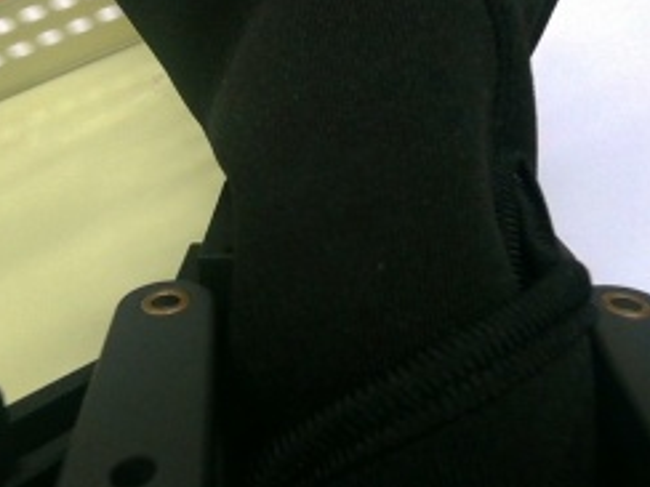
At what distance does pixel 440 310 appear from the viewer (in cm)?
6.7

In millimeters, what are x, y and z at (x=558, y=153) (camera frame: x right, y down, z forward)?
(103, -40, 255)

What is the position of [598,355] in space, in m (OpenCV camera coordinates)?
(0.034, 0.014, 0.072)

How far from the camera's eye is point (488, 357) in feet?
0.212

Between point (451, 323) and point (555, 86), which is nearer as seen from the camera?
point (451, 323)

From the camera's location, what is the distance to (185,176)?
0.261 metres

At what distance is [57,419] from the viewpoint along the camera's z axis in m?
0.072

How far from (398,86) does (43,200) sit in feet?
0.772

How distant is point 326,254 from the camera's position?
7.0 centimetres

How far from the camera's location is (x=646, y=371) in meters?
0.067

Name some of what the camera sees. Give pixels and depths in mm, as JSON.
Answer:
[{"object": "black glove", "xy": [387, 150], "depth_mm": 69}]

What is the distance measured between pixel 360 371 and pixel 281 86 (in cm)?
3.7

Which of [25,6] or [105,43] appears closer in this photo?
[25,6]

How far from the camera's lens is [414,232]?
6.8 cm

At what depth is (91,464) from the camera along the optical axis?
0.054 meters

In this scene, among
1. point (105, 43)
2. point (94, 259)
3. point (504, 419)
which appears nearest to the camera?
point (504, 419)

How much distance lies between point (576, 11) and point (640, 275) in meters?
0.137

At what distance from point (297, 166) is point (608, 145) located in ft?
0.745
